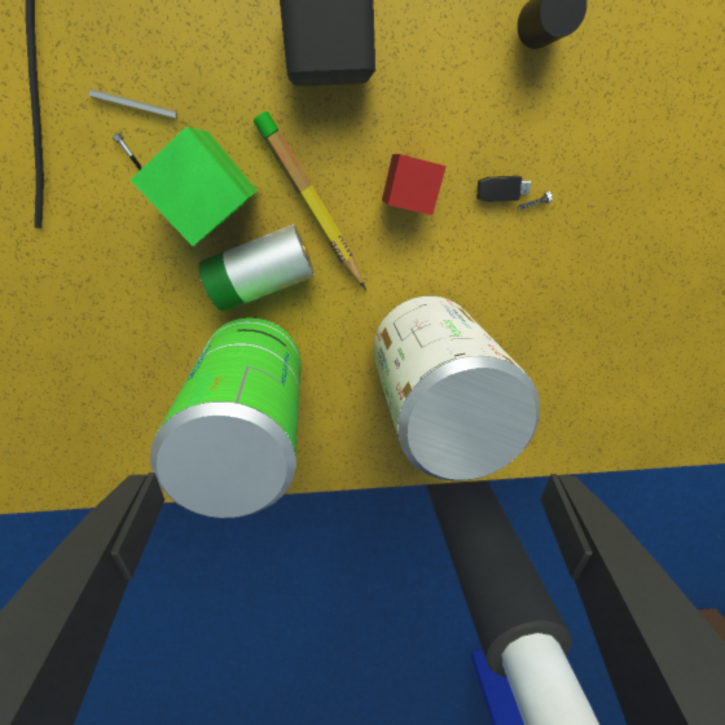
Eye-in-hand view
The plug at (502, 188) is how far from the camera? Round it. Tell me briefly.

The plug at (502, 188) is at a depth of 11 in.

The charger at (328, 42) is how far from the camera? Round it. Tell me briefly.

The charger at (328, 42) is at a depth of 9 in.

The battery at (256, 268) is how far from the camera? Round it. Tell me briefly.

The battery at (256, 268) is at a depth of 10 in.

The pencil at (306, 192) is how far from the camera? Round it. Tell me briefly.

The pencil at (306, 192) is at a depth of 11 in.

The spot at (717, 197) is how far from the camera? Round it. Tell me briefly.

The spot at (717, 197) is at a depth of 12 in.

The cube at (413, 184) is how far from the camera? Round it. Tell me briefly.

The cube at (413, 184) is at a depth of 10 in.

